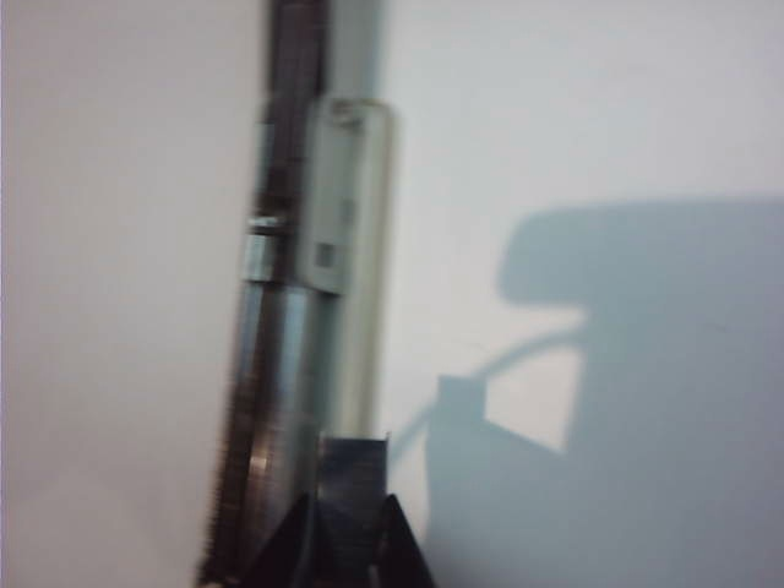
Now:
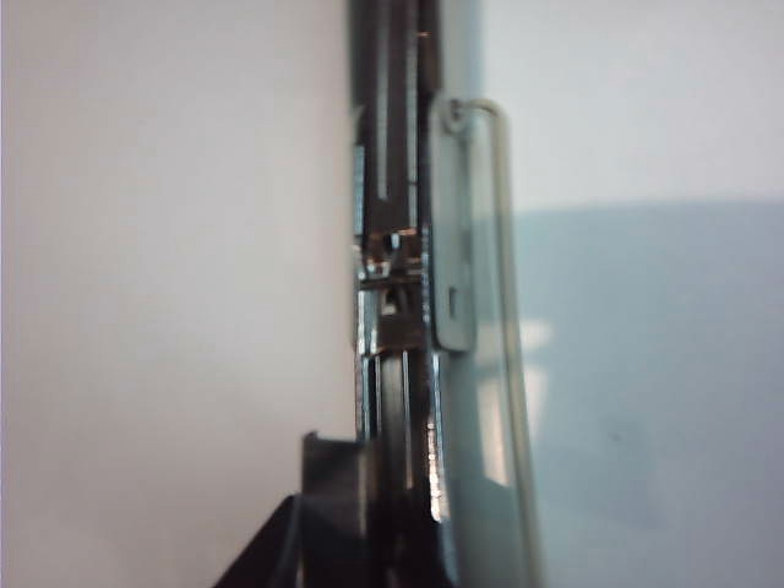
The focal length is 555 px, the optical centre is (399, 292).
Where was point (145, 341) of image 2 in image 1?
[123, 312]
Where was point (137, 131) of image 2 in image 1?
[108, 144]
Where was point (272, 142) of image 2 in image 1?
[214, 144]
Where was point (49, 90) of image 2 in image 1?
[35, 115]
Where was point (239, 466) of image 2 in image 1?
[202, 402]
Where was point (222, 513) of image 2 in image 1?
[191, 441]
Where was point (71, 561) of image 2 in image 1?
[74, 497]
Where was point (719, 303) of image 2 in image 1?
[540, 236]
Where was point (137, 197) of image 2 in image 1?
[111, 197]
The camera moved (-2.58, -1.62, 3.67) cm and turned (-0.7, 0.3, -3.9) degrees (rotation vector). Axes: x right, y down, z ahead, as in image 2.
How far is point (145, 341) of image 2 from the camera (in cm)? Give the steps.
Same point in image 1: (123, 312)
Lens distortion: small
With the camera's turn undone = (123, 312) rotated by (0.7, -0.3, 3.9) degrees = (119, 286)
Shift in y = 286 - 341 = -55 px
Pixels from centre = 286 - 292 = -6 px
Depth = (focal length × move down - pixels from centre × move ahead) / shift = (555 × (-1.62) - (-6) × 3.67) / (-55) = (-899.1 - (-22.02)) / (-55) = -877.08 / (-55) = 15.9 cm
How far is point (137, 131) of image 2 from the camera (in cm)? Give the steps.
Same point in image 1: (108, 144)
Lens distortion: small
With the camera's turn undone = (108, 144) rotated by (0.7, -0.3, 3.9) degrees = (114, 117)
Shift in x = 114 - 137 = -23 px
Pixels from centre = 114 - 399 = -285 px
Depth = (focal length × move right - pixels from centre × move ahead) / shift = (555 × (-2.58) - (-285) × 3.67) / (-23) = (-1431.9 - (-1045.95)) / (-23) = -385.95 / (-23) = 16.8 cm
